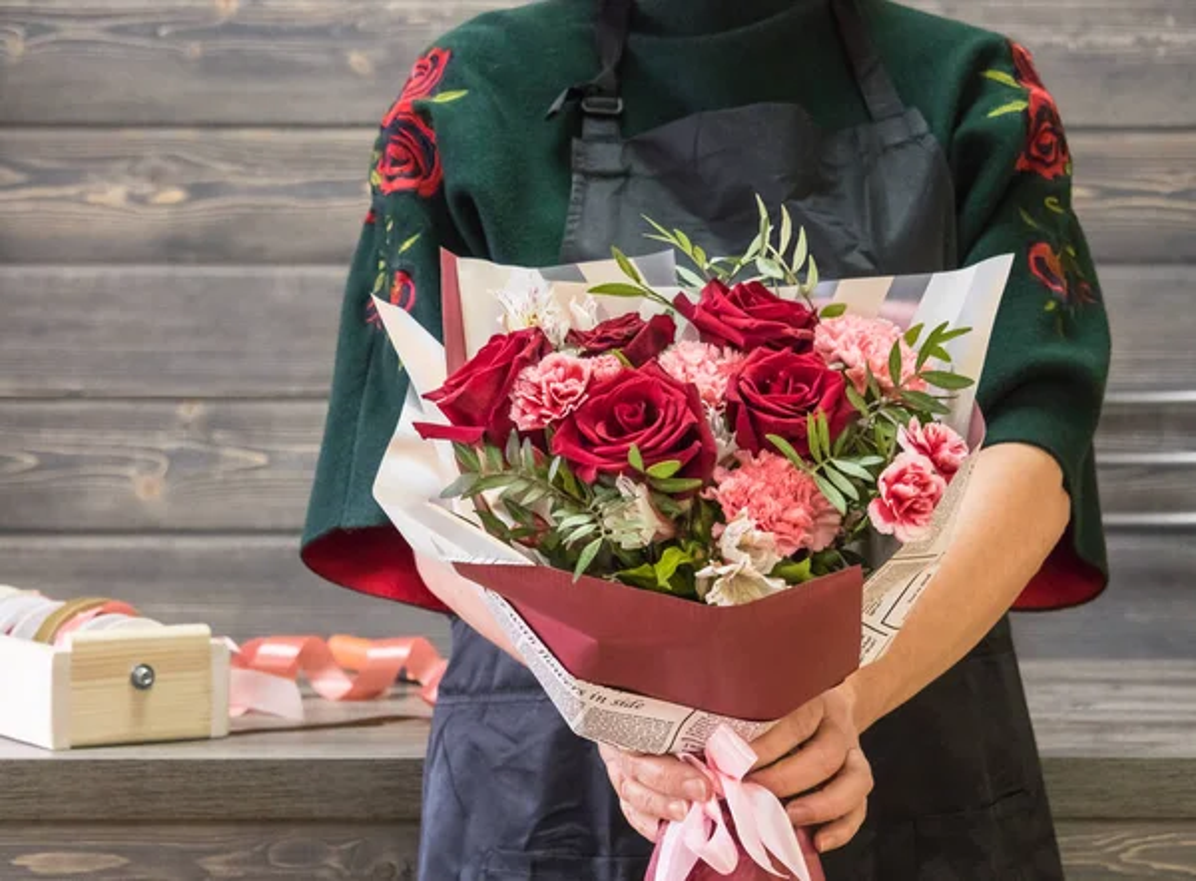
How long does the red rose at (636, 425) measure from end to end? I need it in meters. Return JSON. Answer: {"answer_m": 0.09}
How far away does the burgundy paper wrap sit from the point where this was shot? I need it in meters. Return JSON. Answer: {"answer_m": 1.35}
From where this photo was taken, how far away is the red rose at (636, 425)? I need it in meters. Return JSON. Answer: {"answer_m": 1.36}
